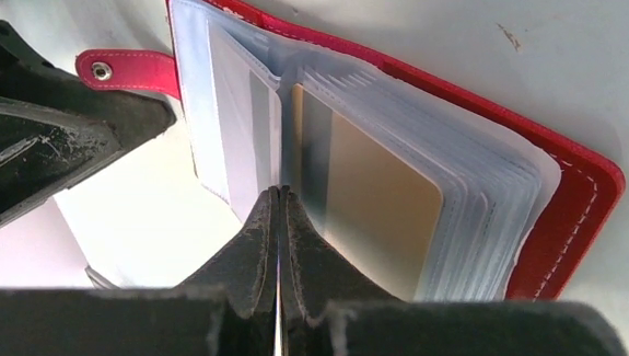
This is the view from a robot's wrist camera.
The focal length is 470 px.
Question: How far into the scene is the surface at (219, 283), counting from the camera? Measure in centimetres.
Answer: 7.9 centimeters.

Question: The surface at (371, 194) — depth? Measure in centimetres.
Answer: Roughly 11.8 centimeters.

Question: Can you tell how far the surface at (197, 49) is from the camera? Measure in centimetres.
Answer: I'd say 16.9 centimeters.

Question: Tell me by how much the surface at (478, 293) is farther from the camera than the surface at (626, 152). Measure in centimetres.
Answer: by 2.5 centimeters

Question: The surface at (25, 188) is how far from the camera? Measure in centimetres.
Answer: It's about 19.1 centimeters away.

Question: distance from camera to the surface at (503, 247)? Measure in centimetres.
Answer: It's about 10.8 centimeters away.

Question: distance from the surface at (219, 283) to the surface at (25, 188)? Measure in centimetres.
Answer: Roughly 15.5 centimeters.

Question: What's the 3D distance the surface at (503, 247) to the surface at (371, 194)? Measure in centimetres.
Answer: About 3.2 centimeters, straight-line.

